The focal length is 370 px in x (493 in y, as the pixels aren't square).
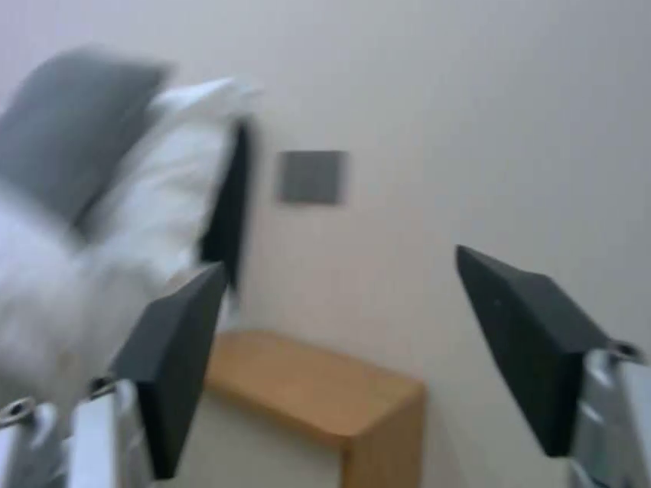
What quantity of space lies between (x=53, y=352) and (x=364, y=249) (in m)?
0.545

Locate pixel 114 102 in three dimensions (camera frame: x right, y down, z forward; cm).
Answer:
(-40.9, -20.5, 70.0)

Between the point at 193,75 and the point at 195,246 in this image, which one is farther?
the point at 193,75

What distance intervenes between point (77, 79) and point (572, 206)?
0.913 meters

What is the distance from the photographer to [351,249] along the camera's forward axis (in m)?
0.797

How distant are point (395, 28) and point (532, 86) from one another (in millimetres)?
284

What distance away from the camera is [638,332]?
0.550m

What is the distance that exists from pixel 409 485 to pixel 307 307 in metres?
0.355

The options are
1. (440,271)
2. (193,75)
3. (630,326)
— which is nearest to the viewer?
(630,326)

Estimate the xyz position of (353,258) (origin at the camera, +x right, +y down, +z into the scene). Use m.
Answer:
(0.059, 0.022, 0.794)

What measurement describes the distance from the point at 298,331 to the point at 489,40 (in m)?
0.584

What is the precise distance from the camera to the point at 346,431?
0.411m

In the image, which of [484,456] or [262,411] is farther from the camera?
[484,456]

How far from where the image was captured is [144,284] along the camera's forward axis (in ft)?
2.195

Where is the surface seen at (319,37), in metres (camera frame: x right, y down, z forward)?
(-0.015, -0.367, 0.874)

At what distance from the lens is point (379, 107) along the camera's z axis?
0.791m

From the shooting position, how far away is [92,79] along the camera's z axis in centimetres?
70.8

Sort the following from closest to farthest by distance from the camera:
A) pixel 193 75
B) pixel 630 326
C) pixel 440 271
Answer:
pixel 630 326
pixel 440 271
pixel 193 75

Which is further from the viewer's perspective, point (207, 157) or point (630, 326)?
point (207, 157)

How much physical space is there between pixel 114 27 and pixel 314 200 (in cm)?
99.7

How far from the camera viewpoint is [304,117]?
2.902 feet

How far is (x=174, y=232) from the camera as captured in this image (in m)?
0.751

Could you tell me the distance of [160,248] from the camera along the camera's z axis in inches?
28.14
